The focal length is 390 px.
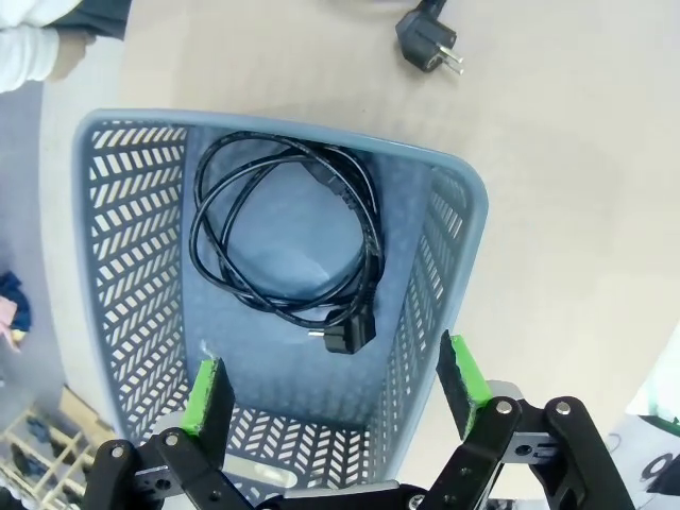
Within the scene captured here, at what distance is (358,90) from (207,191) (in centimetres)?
14.7

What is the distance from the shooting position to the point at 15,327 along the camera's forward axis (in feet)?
5.222

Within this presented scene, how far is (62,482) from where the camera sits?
1.733 m

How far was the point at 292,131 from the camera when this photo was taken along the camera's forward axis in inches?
6.36

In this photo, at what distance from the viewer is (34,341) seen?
1705 millimetres

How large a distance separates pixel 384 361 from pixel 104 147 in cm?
28.2

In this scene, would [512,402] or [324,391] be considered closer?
[512,402]

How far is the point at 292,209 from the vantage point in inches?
11.88

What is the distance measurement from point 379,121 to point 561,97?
0.471ft

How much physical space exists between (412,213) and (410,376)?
0.123 m

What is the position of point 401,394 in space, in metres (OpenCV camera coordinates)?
(0.039, 0.089, 0.244)

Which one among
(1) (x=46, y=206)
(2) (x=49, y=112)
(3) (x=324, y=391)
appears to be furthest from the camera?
(1) (x=46, y=206)

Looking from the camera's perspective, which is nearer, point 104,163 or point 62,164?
point 104,163

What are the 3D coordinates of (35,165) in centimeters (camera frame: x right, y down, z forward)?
(-135.1, -42.3, 128.2)

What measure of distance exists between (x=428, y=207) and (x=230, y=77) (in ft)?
0.606

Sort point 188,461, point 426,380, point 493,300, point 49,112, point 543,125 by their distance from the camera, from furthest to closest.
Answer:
1. point 49,112
2. point 493,300
3. point 543,125
4. point 426,380
5. point 188,461

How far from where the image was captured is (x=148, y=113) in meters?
0.164

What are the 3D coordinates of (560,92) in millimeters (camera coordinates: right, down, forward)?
(166, -127, 240)

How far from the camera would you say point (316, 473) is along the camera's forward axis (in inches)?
12.45

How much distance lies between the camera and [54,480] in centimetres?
174.9

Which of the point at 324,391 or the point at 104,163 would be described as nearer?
the point at 104,163

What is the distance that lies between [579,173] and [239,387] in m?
0.373

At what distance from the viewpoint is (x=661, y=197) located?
25.2 centimetres
